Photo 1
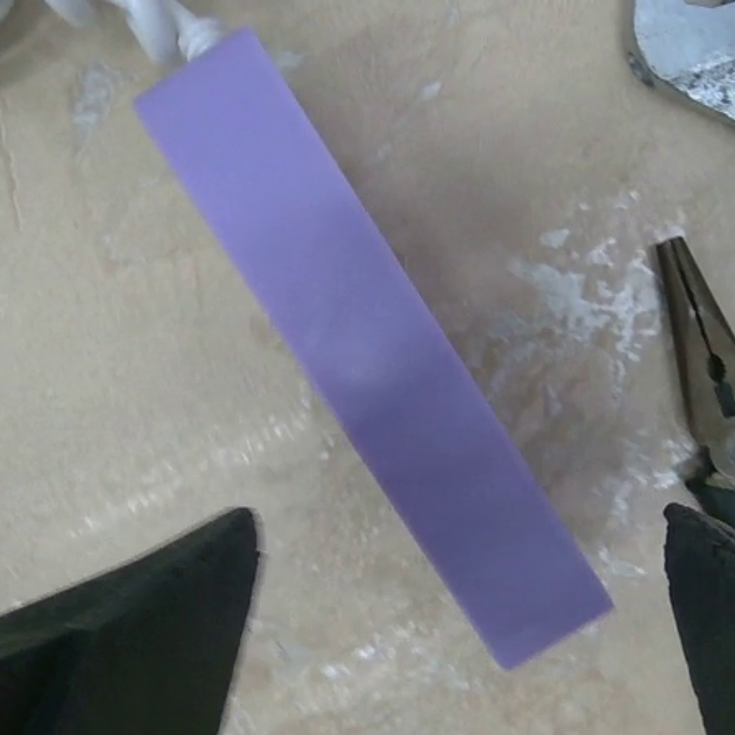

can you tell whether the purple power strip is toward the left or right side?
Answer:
left
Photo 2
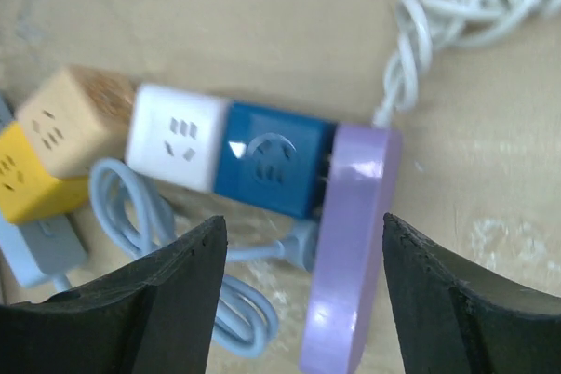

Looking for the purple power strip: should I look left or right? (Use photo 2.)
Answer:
right
